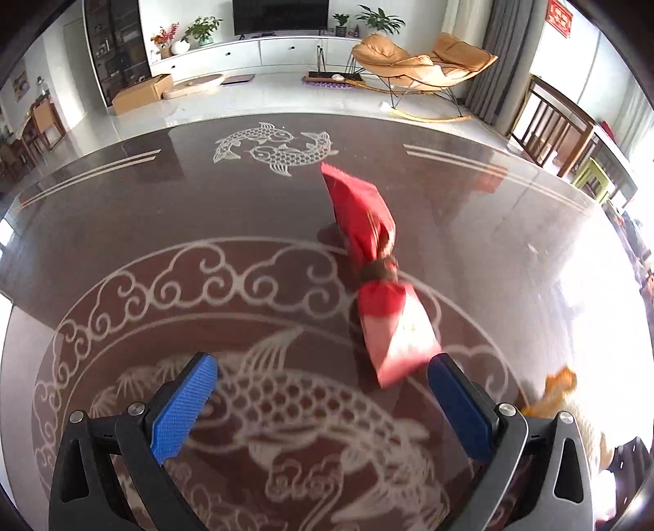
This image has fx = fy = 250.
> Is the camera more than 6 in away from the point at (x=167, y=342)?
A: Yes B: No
B
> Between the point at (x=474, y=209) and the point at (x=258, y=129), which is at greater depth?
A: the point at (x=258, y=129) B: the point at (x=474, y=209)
A
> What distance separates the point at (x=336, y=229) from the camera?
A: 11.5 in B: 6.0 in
B
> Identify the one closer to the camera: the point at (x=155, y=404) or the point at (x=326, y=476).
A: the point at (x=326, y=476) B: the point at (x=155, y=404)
B
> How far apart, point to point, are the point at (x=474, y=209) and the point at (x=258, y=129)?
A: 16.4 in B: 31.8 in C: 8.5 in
C
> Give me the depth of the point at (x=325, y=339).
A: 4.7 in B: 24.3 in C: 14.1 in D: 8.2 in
A
